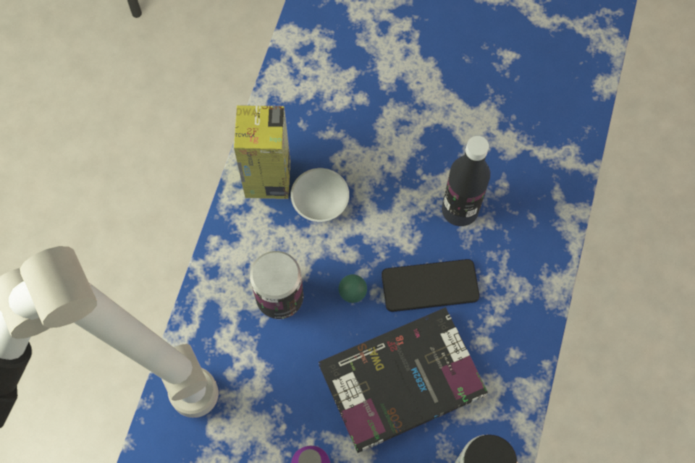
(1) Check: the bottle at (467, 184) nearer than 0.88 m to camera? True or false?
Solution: False
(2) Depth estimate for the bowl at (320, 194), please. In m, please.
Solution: 1.65 m
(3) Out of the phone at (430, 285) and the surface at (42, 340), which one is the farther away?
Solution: The surface at (42, 340)
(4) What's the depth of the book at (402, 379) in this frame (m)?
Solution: 1.53 m
